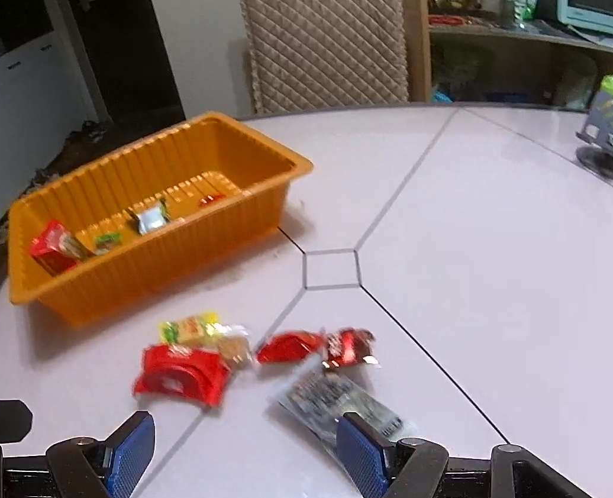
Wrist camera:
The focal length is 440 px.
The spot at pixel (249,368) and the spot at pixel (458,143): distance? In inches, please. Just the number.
16.0
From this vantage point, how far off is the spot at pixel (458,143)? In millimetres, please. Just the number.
543
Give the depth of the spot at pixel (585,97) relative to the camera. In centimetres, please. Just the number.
109.2
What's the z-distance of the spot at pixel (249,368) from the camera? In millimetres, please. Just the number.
301
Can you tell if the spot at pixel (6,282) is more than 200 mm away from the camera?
Yes
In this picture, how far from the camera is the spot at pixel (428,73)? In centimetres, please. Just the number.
101.7
